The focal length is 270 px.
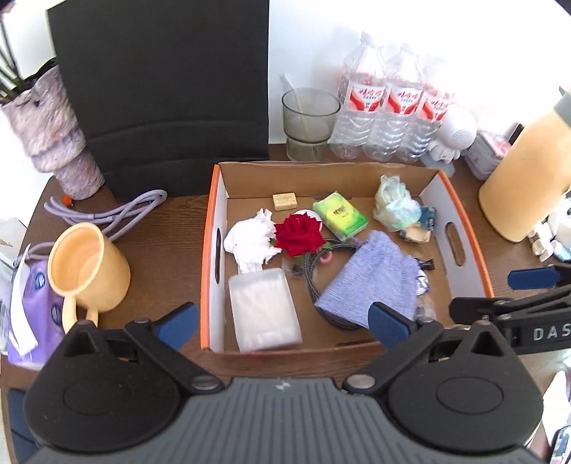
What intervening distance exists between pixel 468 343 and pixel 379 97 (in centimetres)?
36.9

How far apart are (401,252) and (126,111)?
0.39 meters

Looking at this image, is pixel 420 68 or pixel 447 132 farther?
pixel 447 132

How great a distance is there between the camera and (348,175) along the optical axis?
0.36 m

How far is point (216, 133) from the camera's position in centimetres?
30.8

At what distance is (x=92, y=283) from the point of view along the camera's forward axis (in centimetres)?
23.7

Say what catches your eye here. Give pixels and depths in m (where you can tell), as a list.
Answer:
- green tissue pack (338, 216): 0.351 m
- cardboard box (214, 250): 0.285 m
- yellow mug (87, 267): 0.299 m
- purple cloth pouch (370, 282): 0.289 m
- small tan block (284, 202): 0.373 m
- clear plastic packet (262, 310)

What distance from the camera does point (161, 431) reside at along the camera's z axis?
40 millimetres

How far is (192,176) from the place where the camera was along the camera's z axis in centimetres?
36.4

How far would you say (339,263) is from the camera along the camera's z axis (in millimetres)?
341

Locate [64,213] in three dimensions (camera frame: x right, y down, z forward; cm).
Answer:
(-34.9, -4.1, 31.6)

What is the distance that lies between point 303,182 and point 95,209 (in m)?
0.35

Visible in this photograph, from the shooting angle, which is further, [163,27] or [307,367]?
[307,367]

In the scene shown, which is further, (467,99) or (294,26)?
(467,99)

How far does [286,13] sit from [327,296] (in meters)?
0.36

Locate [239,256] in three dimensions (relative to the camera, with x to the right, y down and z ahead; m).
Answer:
(-0.053, 0.020, 0.318)

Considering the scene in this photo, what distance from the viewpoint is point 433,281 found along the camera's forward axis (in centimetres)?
33.3

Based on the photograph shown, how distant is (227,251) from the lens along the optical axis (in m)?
0.33
